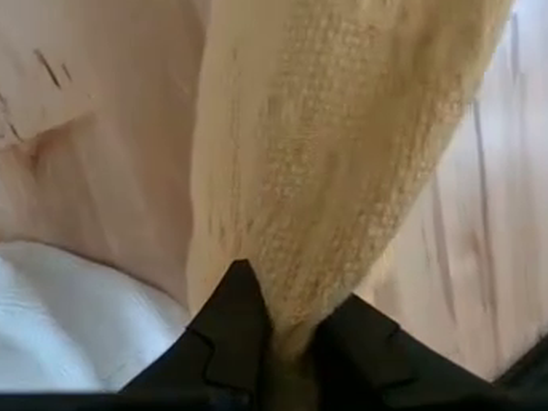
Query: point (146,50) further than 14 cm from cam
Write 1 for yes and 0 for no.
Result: 1
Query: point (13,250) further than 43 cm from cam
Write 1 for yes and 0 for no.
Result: 0
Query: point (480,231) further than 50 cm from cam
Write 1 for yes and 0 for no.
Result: 0
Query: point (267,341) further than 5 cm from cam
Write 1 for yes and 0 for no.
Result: 1
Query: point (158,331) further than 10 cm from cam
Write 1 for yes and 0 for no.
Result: 1
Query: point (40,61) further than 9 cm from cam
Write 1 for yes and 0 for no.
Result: 1
